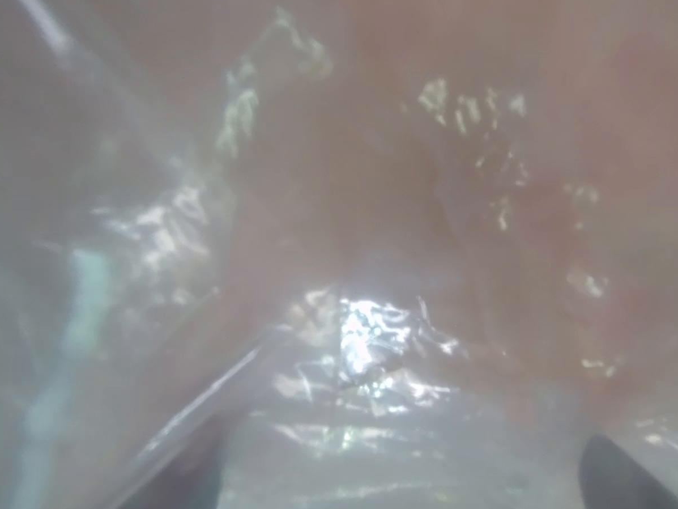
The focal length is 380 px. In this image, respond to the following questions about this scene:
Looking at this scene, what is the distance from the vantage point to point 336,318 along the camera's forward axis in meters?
0.08

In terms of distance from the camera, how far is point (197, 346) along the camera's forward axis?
0.288 feet

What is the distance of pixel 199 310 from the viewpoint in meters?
0.08

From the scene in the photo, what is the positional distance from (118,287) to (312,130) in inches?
1.94

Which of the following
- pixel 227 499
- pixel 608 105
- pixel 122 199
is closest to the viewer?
pixel 608 105

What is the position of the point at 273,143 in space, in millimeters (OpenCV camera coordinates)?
(-10, -17, 64)

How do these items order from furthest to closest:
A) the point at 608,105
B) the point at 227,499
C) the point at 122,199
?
the point at 227,499 → the point at 122,199 → the point at 608,105

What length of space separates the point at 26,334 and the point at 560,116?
4.35 inches

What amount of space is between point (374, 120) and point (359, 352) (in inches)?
1.82

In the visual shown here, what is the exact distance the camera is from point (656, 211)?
60 mm

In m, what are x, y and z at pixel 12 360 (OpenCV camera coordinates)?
(-0.068, 0.021, 0.096)

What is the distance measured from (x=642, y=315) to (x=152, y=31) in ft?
0.33

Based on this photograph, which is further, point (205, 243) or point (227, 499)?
point (227, 499)

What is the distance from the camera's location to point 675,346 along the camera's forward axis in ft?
0.24

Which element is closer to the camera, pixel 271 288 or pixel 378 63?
pixel 378 63

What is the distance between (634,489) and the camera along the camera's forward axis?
0.223 feet

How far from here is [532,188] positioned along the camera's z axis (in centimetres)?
6.2

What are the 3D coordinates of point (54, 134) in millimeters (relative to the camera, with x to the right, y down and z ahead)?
(-44, -18, 69)

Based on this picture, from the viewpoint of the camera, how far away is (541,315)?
0.07m

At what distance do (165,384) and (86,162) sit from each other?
1.86 inches

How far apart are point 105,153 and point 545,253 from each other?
7.8 cm

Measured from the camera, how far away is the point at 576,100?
5.4 centimetres
